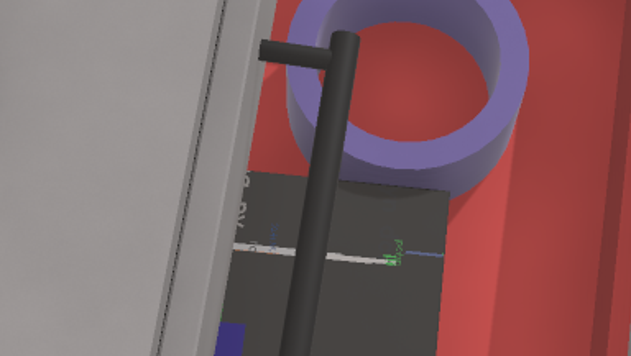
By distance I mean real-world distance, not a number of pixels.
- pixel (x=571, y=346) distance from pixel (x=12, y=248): 262 mm.
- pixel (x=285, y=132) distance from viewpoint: 749 mm.
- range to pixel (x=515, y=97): 703 mm.
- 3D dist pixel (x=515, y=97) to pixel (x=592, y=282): 88 mm.
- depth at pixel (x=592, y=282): 726 mm.
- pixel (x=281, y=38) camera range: 764 mm.
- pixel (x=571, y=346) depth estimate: 716 mm.
